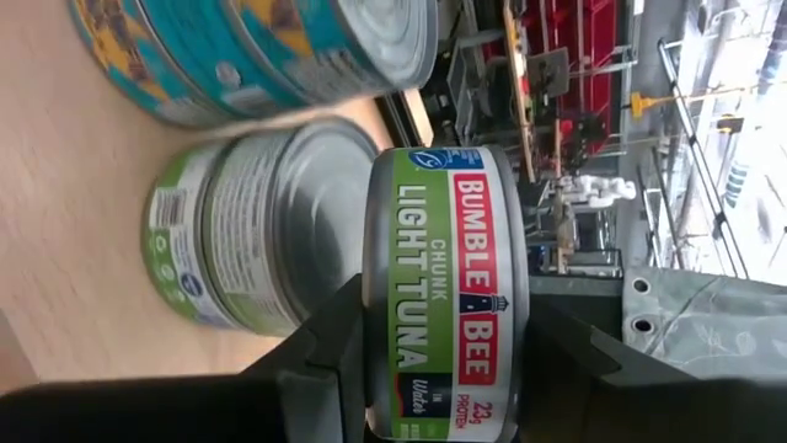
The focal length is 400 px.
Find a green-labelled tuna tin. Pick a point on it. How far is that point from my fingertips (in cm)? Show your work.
Where the fingertips would meet: pixel (434, 292), depth ~ 10.9 cm
Green-labelled tuna tin: pixel (449, 295), depth ~ 7.9 cm
Ahead = object depth - fingertip depth = 7.9 - 10.9 = -3.0 cm
Right of the fingertips ~ 0.0 cm
Down from the fingertips ~ -0.4 cm
Straight-line distance = sqrt(ahead**2 + right**2 + down**2) = sqrt((-3.0)**2 + 0.0**2 + (-0.4)**2) = 3.0 cm
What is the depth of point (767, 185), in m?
3.36
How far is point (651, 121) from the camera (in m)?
3.78
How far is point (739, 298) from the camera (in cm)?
107.3
